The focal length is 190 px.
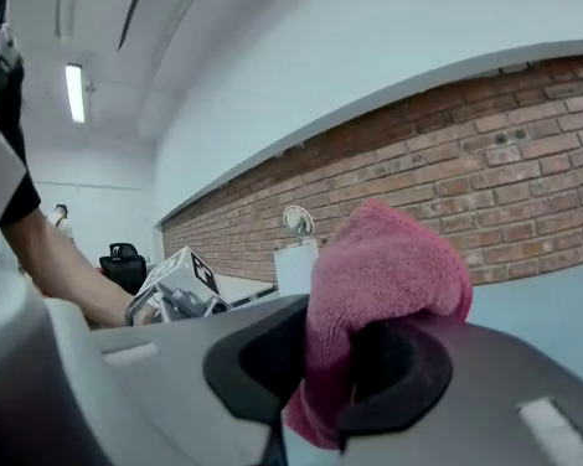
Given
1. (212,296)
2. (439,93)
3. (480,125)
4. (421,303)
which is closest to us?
(421,303)

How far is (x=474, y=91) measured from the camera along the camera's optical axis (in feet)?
1.002

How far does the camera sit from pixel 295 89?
0.675 m

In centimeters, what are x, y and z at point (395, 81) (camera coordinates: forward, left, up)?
(39.0, -29.4, 45.7)

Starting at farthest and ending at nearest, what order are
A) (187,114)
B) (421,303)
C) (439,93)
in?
(187,114) > (439,93) > (421,303)

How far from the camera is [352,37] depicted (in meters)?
0.457

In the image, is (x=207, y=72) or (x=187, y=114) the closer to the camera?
(x=207, y=72)

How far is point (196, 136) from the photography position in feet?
4.951

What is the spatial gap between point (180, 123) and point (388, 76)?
8.180 ft

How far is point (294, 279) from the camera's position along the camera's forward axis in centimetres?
59.8

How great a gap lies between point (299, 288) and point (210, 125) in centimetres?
138.9

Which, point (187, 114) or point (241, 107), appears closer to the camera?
point (241, 107)

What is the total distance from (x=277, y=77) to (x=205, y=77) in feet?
4.484

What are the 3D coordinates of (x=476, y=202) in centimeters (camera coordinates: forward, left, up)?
(37.7, -53.9, 7.1)

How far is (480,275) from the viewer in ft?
1.271

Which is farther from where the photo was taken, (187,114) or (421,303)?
(187,114)

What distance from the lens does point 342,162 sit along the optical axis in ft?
2.282

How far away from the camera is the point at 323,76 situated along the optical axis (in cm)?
57.3

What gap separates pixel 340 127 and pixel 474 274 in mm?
746

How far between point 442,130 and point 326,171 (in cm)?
47.6

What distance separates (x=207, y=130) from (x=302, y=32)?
3.299 ft

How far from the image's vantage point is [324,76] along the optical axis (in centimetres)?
56.8

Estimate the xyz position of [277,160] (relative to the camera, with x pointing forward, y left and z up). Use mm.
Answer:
(974, 87, 389)
